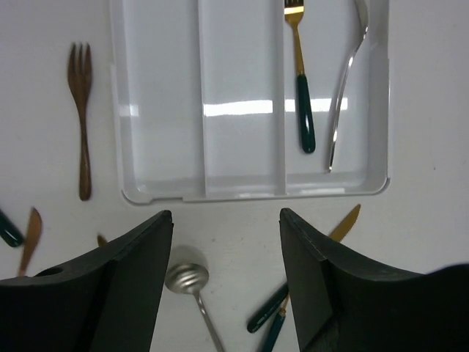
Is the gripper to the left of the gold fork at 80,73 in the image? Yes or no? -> no
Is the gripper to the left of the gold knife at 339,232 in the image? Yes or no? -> yes
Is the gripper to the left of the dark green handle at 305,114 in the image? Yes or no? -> yes
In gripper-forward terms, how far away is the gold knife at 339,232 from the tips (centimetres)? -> 8.5 centimetres
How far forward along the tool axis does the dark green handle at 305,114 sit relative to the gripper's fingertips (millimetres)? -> 165 millimetres
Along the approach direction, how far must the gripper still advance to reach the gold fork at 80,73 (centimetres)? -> 18.9 centimetres
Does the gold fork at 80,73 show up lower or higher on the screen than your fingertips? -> higher
